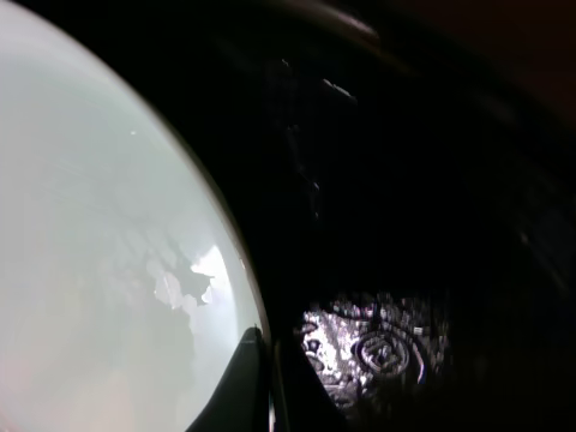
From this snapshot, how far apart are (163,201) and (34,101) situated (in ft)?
0.151

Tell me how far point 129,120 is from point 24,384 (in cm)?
11.3

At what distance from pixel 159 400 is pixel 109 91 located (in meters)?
0.098

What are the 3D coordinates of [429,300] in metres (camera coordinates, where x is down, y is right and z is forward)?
(0.022, 0.036, 0.103)

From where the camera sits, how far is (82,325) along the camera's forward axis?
12.5 cm

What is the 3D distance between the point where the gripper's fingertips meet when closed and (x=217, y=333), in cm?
2.2

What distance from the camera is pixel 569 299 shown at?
9.6cm

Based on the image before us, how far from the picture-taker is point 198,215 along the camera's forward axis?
103 millimetres

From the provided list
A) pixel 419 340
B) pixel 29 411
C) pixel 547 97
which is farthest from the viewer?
pixel 29 411

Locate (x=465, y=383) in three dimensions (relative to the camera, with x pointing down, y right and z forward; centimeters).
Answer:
(4.5, 4.7, 10.8)

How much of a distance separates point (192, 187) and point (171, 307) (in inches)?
1.52

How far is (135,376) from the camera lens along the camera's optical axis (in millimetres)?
126

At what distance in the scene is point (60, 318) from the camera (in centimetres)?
12.6

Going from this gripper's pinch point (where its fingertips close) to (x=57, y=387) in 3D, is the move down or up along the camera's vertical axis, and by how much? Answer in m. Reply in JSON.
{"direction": "down", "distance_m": 0.028}

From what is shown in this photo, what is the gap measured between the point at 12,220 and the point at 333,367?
4.23 inches

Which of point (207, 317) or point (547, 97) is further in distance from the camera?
point (207, 317)

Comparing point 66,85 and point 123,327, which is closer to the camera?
point 66,85

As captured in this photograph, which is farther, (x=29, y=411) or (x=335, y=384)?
(x=29, y=411)

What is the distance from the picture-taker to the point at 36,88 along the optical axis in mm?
101

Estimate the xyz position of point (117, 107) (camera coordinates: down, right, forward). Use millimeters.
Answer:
(-29, -45, 99)

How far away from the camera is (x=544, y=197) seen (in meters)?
0.090

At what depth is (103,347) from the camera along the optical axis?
0.411 ft

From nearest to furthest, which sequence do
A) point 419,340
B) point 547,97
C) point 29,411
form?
point 547,97, point 419,340, point 29,411

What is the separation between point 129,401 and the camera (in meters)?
0.130

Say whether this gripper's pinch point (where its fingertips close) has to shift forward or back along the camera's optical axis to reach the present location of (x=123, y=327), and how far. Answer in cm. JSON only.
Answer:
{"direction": "forward", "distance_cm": 2.6}

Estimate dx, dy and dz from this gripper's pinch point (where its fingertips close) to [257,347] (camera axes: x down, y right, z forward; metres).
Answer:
(-0.007, 0.001, -0.015)

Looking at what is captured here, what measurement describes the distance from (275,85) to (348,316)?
0.205 feet
